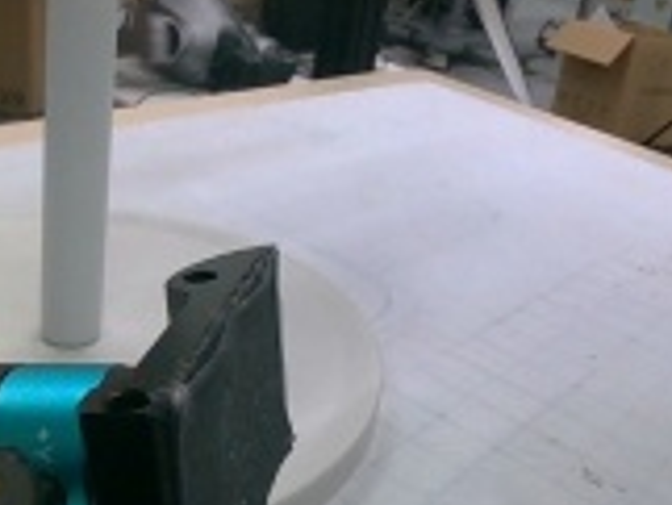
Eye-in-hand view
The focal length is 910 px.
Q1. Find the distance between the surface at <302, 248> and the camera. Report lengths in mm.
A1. 428 mm, roughly.

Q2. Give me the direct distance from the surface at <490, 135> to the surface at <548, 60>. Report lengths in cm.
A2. Roughly 316.1 cm.

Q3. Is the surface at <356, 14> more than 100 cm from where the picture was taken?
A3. yes

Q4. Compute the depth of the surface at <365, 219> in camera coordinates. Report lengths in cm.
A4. The camera is 47.1 cm from the surface at <365, 219>.

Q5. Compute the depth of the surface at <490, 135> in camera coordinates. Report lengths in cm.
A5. Approximately 64.2 cm.

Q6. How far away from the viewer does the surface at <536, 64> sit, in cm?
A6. Approximately 356.9 cm.

